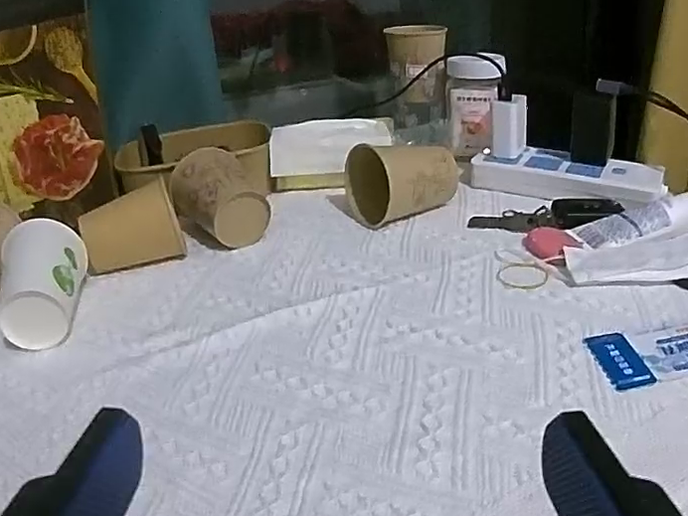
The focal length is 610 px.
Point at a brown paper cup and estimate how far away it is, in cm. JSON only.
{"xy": [392, 183], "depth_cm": 50.6}
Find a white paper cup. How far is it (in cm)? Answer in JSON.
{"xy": [44, 255], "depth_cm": 41.5}
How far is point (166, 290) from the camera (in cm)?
47.3
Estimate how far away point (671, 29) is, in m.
0.815
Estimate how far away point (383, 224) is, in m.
0.548
